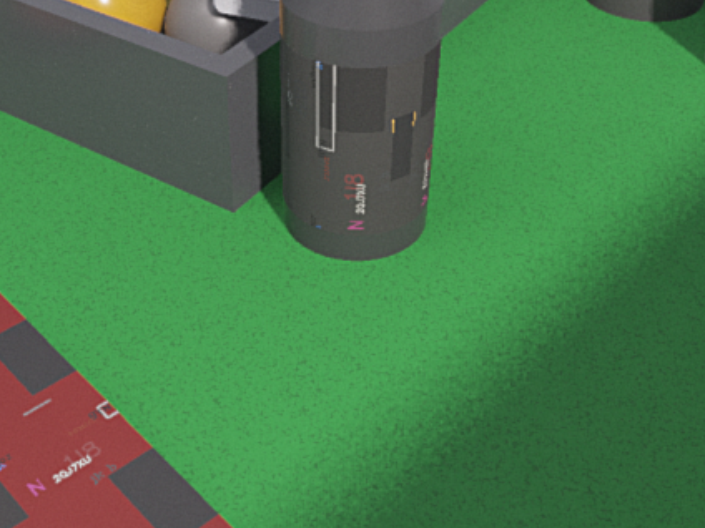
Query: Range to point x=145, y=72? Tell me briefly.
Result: The distance from the camera to point x=145, y=72 is 49.4 centimeters.
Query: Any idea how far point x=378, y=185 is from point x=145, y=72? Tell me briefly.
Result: distance from point x=378, y=185 to point x=145, y=72 is roughly 12.3 centimeters
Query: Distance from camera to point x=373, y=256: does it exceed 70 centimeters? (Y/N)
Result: N
